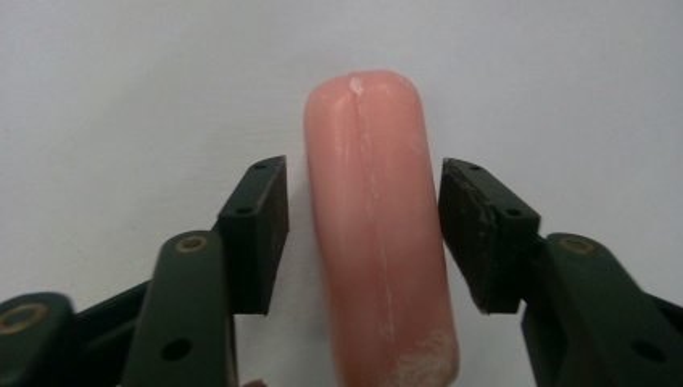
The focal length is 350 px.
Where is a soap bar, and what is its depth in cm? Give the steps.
Position in the image: (377, 229)
Edge pixels: (318, 239), (438, 224)
Span in pixels = sqrt((438 - 318)**2 + (239 - 224)**2) = 121 px
Physical span ~ 2.8 cm
Distance from the camera = focal length * physical span / span in pixels = 350 * 2.8 / 121 = 8.1 cm
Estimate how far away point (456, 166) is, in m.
0.097
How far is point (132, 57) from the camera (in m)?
0.130
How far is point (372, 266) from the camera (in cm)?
7.7
